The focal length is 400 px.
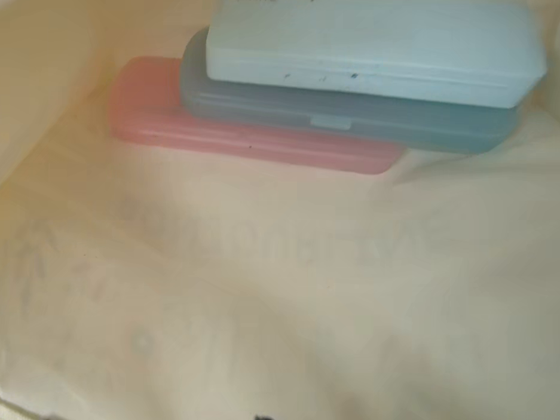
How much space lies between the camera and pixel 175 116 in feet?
0.890

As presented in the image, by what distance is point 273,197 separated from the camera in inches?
10.50

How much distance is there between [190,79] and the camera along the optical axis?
27.0cm

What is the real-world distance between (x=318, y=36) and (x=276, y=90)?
0.124ft

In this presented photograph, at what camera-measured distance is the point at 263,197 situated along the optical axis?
266 millimetres

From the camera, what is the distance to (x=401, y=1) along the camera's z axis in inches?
11.19

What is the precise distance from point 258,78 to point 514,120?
149 mm

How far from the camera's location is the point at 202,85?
269mm

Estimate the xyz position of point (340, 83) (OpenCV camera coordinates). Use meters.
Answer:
(0.033, -0.072, 0.272)

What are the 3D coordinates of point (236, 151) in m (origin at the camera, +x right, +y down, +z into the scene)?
(-0.031, -0.037, 0.277)

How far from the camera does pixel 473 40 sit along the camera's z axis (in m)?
0.274

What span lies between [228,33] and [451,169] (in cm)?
15.8

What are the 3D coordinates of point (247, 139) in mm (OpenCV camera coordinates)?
(-24, -44, 275)

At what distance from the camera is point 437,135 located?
28.2 cm

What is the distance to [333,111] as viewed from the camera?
0.897ft
